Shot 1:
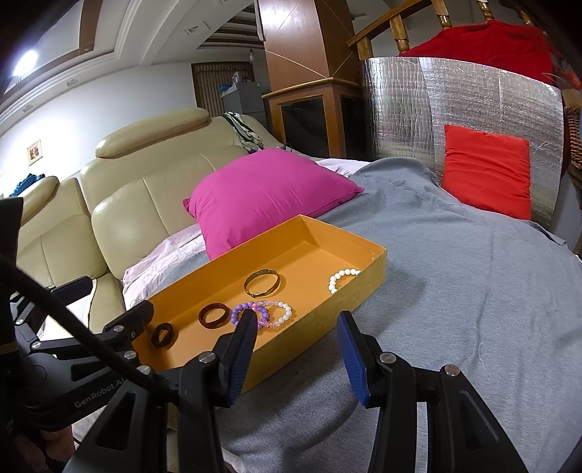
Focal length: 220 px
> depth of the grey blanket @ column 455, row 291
27.6 cm
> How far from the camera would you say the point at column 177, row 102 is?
300.9 cm
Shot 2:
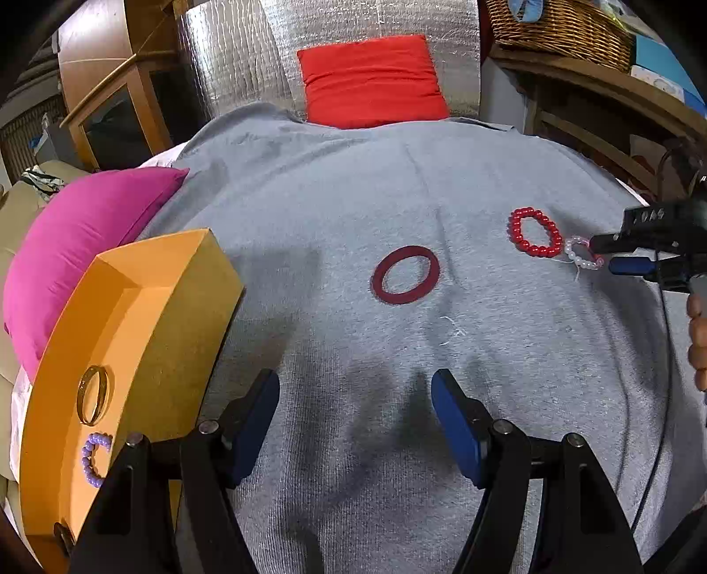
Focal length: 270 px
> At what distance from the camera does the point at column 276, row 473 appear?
12.0 cm
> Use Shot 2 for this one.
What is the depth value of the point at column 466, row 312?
16.6 cm
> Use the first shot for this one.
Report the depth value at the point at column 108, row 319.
37.8 cm
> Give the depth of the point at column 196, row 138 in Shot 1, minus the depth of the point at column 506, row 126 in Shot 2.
27.2 cm
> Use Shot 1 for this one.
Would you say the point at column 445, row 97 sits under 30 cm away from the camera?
no
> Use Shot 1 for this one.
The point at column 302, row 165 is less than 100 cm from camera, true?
yes
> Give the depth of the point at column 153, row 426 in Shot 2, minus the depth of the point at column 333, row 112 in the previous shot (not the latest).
-72.4 cm
